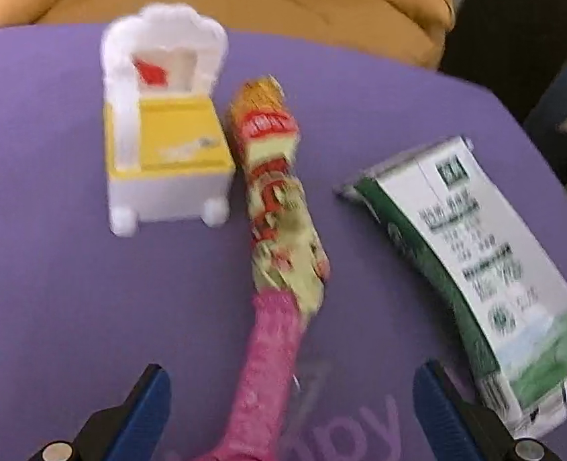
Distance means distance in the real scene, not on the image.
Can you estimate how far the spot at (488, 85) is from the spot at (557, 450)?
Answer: Approx. 0.774 m
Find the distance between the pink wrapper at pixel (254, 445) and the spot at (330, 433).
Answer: Approx. 0.044 m
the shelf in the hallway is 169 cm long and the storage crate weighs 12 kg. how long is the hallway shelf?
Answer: the hallway shelf is 169 cm long.
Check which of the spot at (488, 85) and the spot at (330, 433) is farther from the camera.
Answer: The spot at (488, 85)
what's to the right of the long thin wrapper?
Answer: a green and white carton with printing
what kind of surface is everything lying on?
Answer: a purple surface with faint lettering
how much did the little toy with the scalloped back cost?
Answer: i can't tell what it cost from a photo.
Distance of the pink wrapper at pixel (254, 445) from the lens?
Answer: Approx. 0.110 m
